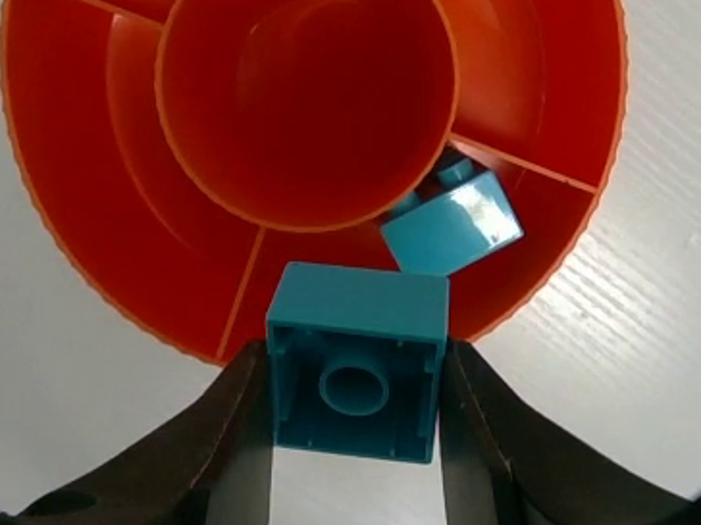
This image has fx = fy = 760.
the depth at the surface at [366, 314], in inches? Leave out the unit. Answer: 5.5
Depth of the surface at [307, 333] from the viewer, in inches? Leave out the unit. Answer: 5.6
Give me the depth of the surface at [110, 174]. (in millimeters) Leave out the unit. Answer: 205
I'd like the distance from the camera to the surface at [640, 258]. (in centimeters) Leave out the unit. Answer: 28.2
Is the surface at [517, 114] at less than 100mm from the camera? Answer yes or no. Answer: No.
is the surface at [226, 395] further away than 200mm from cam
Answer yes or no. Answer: No.
